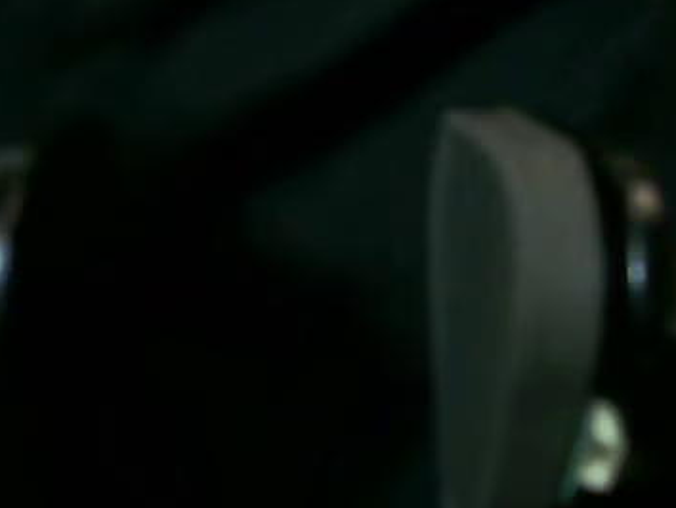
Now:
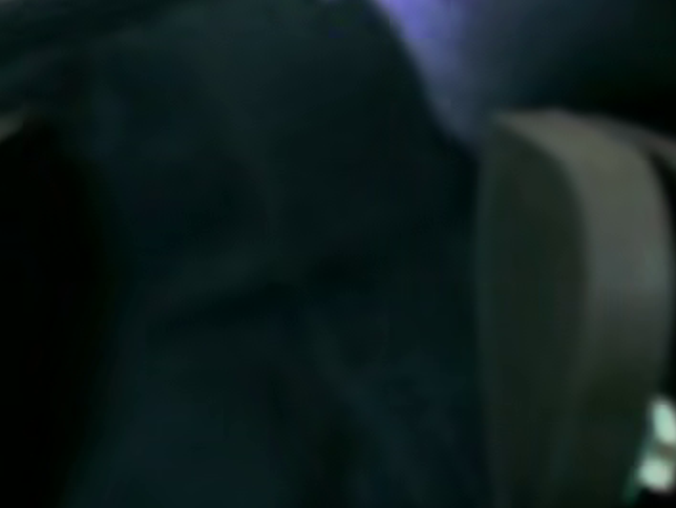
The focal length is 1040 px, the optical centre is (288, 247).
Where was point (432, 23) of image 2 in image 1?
out of view
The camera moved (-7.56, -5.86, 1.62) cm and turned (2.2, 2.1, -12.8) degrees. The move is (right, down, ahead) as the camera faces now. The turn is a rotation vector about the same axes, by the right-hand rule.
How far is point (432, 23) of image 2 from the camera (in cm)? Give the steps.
In image 1: out of view, so can't triangulate
Depth ≈ 14.5 cm
